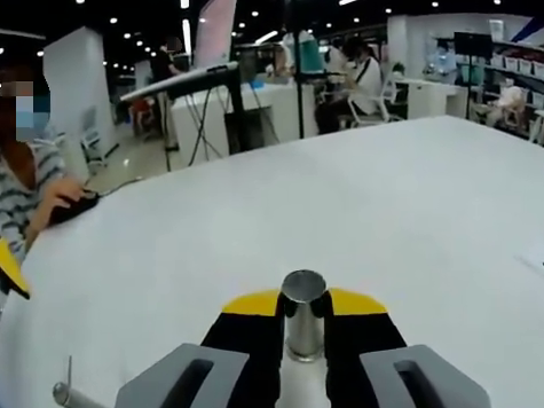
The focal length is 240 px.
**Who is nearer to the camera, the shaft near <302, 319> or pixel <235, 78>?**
shaft near <302, 319>

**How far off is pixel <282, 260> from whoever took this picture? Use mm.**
207

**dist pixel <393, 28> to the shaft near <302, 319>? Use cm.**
622.5

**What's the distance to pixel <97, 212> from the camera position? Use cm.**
32.0

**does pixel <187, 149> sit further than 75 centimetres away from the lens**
Yes

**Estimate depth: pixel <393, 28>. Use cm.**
397.5

